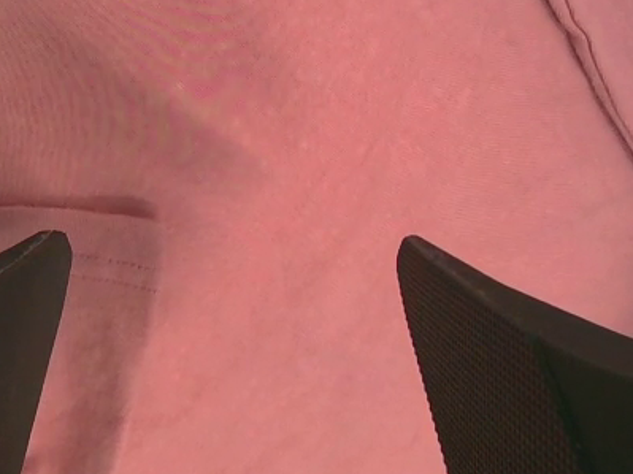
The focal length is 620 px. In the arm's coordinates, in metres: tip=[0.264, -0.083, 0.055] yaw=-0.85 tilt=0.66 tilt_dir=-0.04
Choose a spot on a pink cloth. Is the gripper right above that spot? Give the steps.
Pink cloth: pixel (234, 37)
Where the gripper would land: (165, 187)
Offset right in the picture ≈ 0.021 m
Offset up in the picture ≈ 0.041 m
Picture right, in the arm's axes = (cos(yaw), sin(yaw)) = (cos(-0.85), sin(-0.85)) = (0.660, -0.751)
Picture up, in the arm's axes = (-sin(yaw), cos(yaw)) = (0.751, 0.660)
Move = offset right · picture right + offset up · picture up = 0.021 · (0.660, -0.751) + 0.041 · (0.751, 0.660) = (0.045, 0.011) m
Goal = tip + move = (0.264, -0.083) + (0.045, 0.011) = (0.309, -0.072) m
Length of the move = √(0.045² + 0.011²) = 0.046 m
Lined up (within 0.02 m)? 0.046 ≥ 0.02, so no
